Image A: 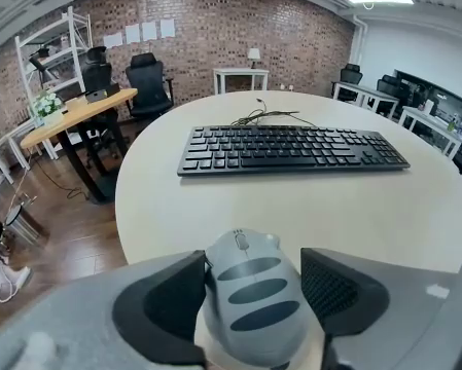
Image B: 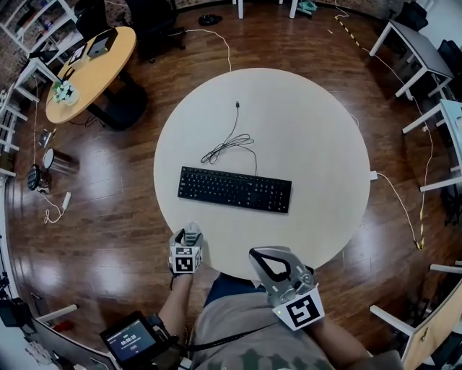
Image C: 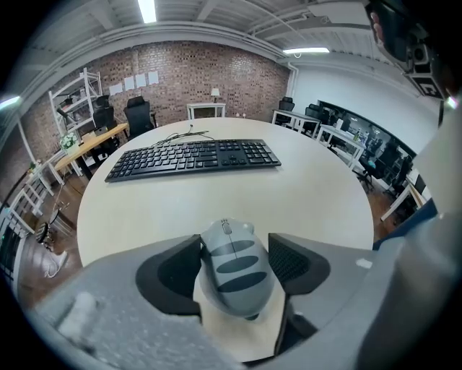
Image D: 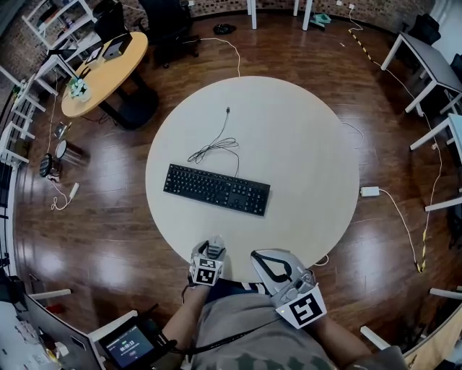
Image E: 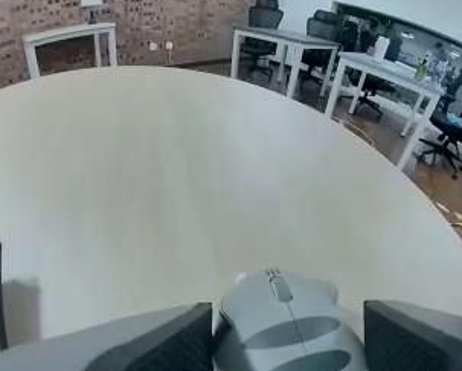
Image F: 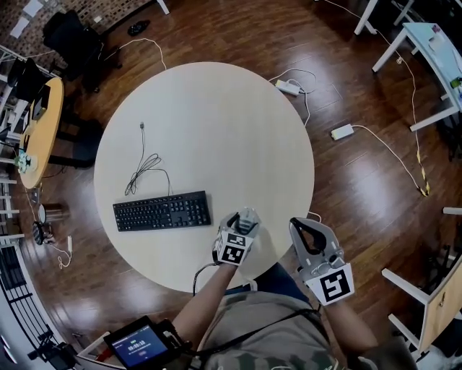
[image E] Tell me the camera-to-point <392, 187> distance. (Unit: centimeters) 21.8 cm.
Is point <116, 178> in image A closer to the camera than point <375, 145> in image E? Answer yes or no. Yes.
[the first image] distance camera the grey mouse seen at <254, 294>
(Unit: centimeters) 7.9 cm.
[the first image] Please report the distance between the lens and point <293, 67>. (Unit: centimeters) 258.0 cm.
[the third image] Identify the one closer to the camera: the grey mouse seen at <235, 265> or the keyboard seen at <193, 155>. The grey mouse.
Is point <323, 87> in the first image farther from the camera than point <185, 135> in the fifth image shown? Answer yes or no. Yes.
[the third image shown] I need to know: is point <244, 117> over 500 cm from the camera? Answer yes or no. No.
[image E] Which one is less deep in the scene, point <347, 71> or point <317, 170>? Point <317, 170>.
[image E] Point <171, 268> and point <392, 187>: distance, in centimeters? 23.9 cm.
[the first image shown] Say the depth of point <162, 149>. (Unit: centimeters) 28.4 cm.
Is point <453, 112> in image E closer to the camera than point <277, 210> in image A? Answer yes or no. No.
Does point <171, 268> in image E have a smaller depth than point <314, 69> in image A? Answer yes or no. Yes.
